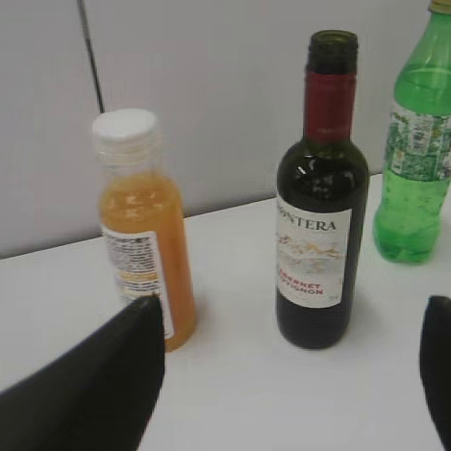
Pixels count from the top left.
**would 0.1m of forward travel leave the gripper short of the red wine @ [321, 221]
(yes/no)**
yes

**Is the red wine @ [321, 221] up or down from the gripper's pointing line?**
down

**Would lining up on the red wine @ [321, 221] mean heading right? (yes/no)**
yes

